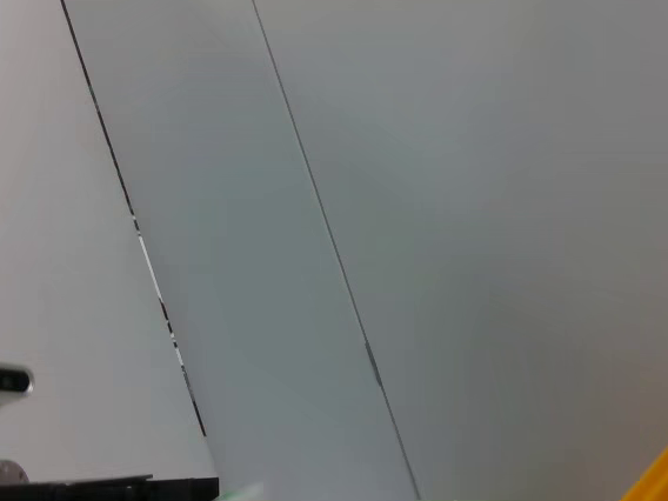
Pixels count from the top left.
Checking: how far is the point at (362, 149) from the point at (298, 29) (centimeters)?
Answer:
14.3 centimeters
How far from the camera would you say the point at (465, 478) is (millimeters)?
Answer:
687 millimeters
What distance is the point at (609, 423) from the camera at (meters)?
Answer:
0.563 meters
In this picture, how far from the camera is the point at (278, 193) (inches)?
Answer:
31.5 inches
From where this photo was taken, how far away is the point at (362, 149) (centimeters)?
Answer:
69.3 centimeters
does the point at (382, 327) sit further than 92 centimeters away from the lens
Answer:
No
